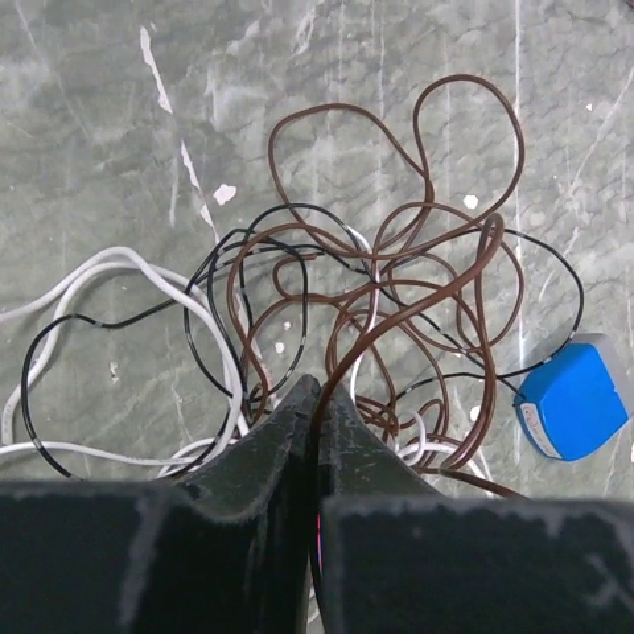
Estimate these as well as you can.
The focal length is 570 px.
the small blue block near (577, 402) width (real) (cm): 6
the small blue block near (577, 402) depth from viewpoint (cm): 25
